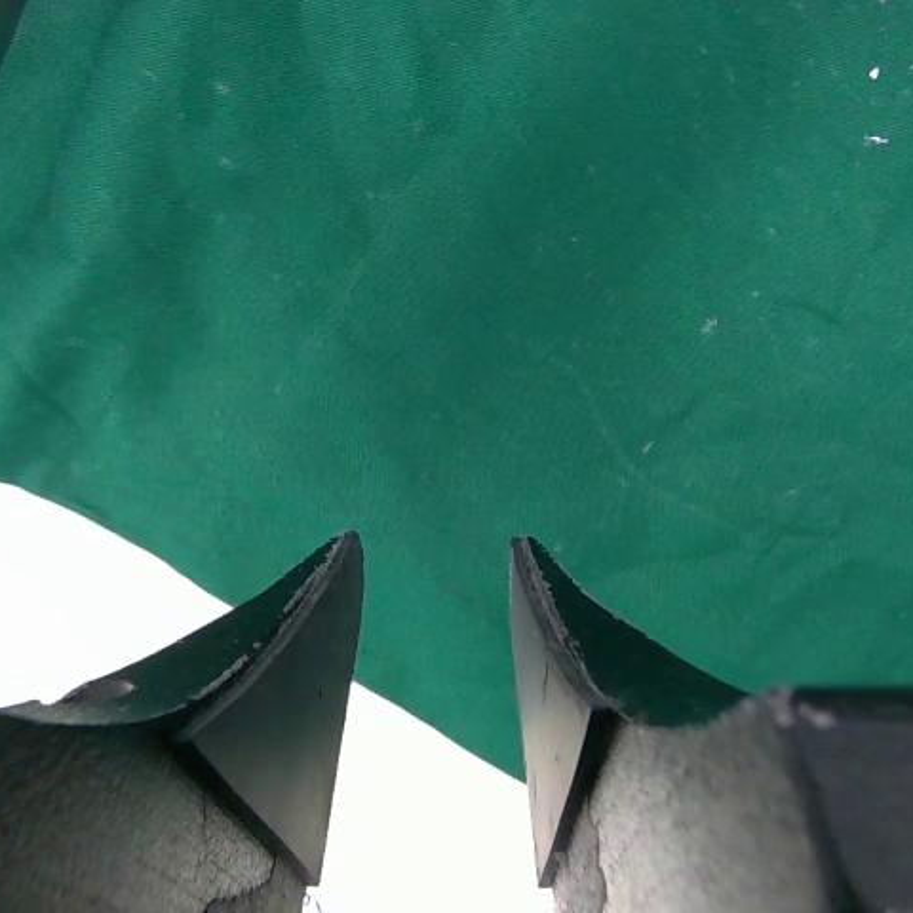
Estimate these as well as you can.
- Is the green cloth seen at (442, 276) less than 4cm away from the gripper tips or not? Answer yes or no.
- no
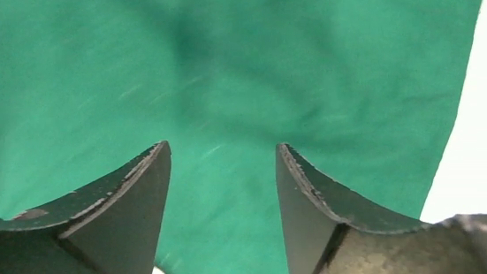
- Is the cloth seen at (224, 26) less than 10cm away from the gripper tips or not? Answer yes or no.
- no
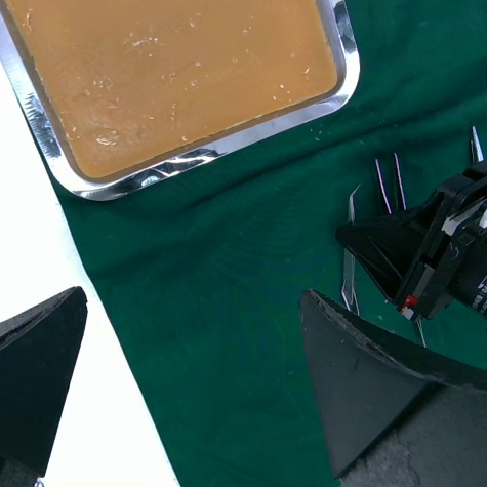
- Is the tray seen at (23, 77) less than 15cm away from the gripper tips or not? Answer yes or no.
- no
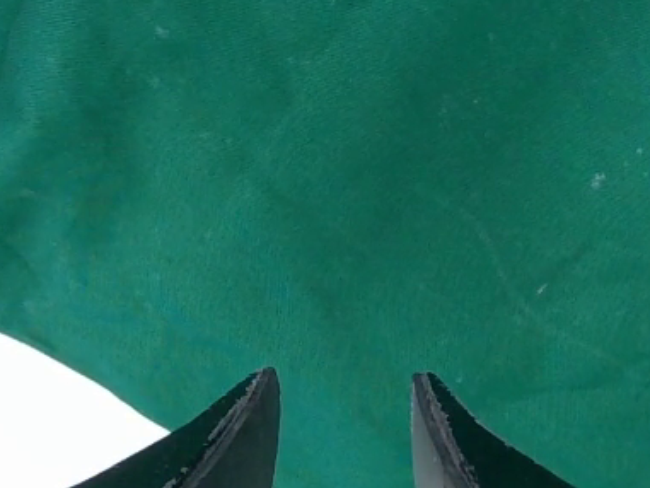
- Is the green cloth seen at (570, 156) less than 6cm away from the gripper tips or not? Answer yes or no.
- no
